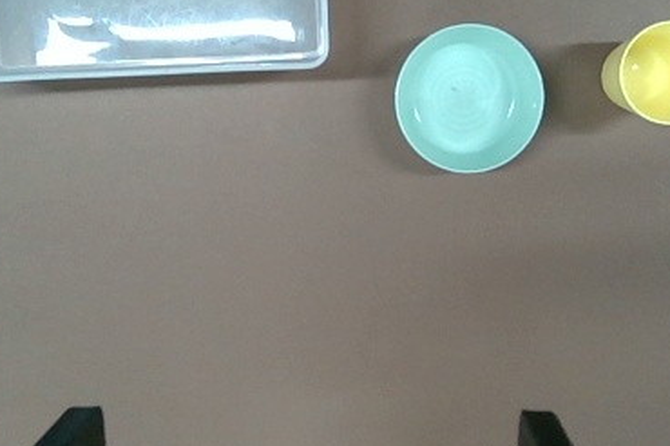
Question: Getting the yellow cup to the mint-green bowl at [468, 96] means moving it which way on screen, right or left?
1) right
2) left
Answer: 2

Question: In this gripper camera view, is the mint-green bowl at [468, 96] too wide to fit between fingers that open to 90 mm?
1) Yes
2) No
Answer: 1

